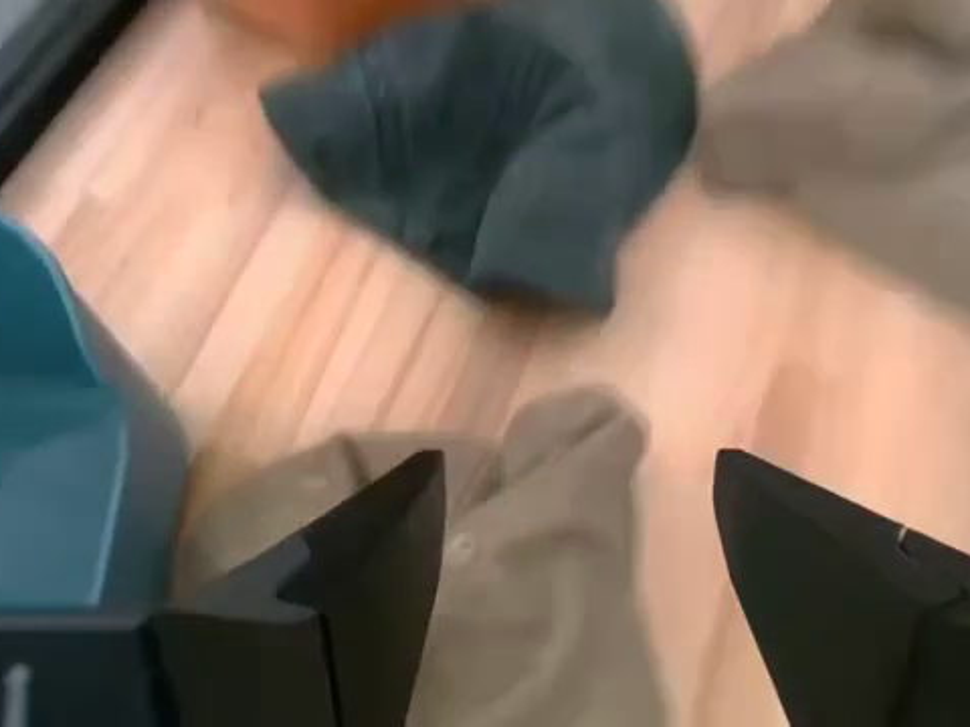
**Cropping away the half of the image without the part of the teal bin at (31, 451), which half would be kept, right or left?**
left

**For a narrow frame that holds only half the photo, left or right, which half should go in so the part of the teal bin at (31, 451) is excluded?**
right

